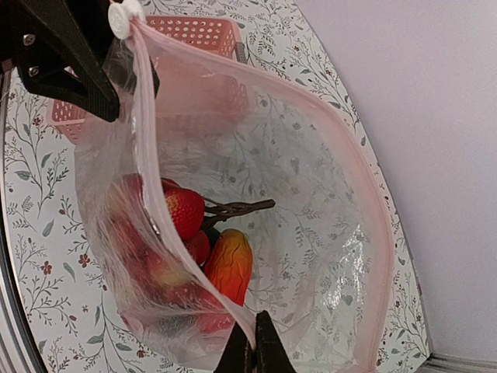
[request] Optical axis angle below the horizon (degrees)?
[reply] 66
